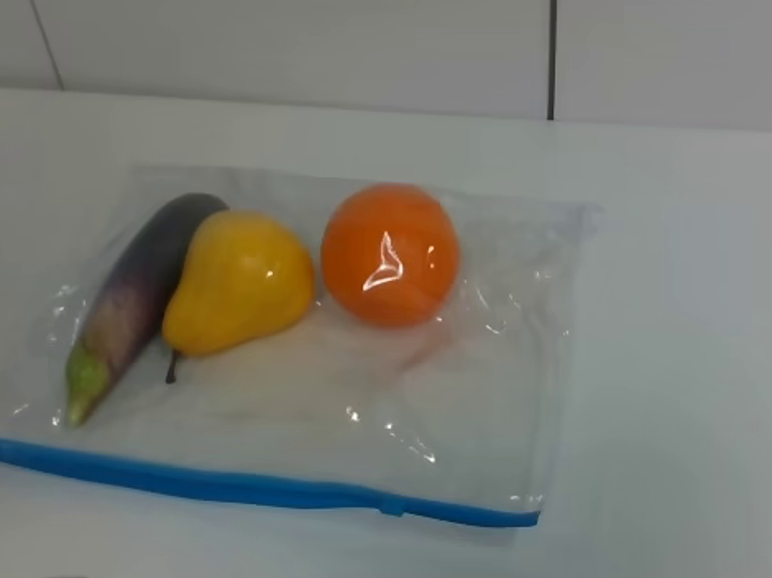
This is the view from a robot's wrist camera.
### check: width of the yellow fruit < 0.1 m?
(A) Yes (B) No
(A) Yes

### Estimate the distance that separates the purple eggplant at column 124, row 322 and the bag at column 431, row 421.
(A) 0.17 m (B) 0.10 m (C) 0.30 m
(A) 0.17 m

